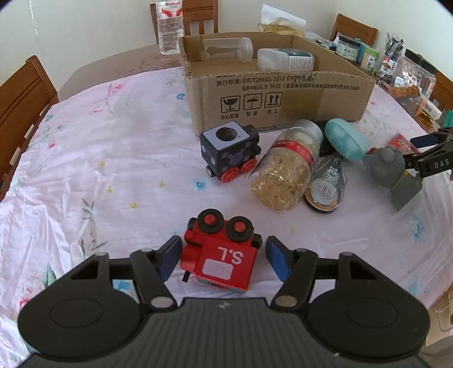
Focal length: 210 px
the red toy train at (219, 253) width, estimated:
45 millimetres
the grey toy at (386, 165) range from camera:
164 millimetres
3D distance between the grey toy at (386, 165) and the white bottle at (271, 59):
240 millimetres
